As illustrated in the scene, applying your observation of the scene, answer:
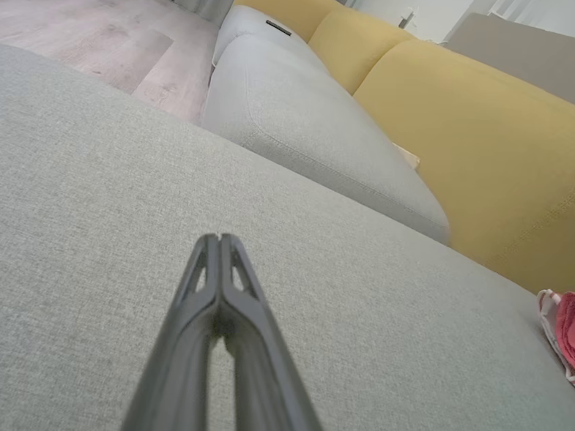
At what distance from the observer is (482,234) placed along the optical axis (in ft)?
2.869

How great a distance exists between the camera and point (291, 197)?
40.1 cm

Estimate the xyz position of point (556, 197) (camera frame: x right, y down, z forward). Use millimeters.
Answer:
(516, -34, 788)

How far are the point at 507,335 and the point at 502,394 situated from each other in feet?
0.376

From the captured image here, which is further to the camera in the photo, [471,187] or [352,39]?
[352,39]

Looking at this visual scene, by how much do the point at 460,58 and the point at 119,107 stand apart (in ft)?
4.210

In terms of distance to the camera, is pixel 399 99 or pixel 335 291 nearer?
pixel 335 291

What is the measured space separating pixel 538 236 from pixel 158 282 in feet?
2.739

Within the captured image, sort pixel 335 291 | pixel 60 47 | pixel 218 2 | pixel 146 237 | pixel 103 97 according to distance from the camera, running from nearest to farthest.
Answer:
pixel 146 237, pixel 335 291, pixel 103 97, pixel 60 47, pixel 218 2

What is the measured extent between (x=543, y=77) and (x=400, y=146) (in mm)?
530

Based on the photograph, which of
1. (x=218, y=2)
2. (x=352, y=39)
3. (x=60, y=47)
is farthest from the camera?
(x=218, y=2)

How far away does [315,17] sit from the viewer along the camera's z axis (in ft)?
8.620

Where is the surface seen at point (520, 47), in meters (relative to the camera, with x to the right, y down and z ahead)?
(0.846, -0.620, 1.457)

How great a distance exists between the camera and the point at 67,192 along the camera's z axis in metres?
0.217

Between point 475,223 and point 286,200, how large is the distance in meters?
0.661

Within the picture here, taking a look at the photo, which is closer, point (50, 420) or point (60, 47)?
point (50, 420)

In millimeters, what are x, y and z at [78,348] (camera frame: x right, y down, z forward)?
(-98, 64, 154)

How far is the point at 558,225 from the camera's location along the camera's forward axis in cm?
79.4

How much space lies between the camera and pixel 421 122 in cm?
122.3

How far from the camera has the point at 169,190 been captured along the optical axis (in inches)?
11.03

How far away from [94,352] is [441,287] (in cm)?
36.7

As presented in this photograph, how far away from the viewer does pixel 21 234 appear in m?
0.176

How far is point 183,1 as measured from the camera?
10.520 feet
